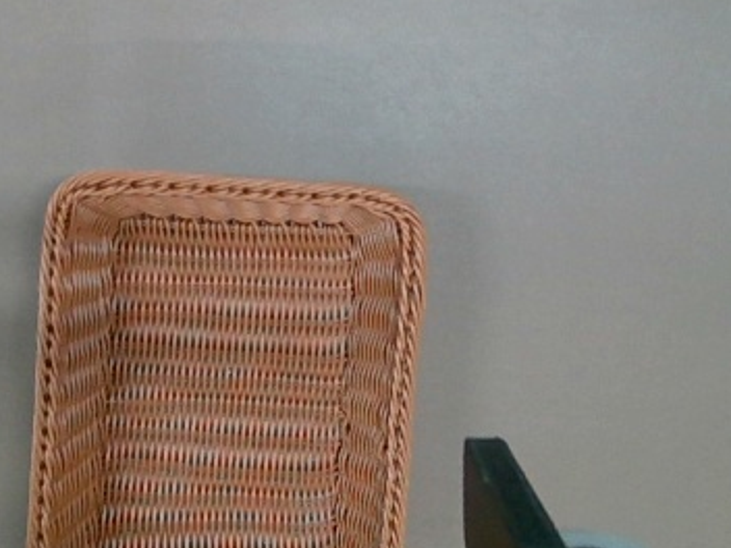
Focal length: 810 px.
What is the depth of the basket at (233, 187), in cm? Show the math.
True span ≈ 24.2 cm
Opposite edges: (37, 411), (410, 430)
Span in pixels = √((410 - 37)² + (430 - 411)²) = 373 px
Depth = focal length × true span / span in pixels = 810 × 24.2 / 373 = 52.6 cm
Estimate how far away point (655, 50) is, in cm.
57.2
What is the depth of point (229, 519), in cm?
57.8
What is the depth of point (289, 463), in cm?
57.7
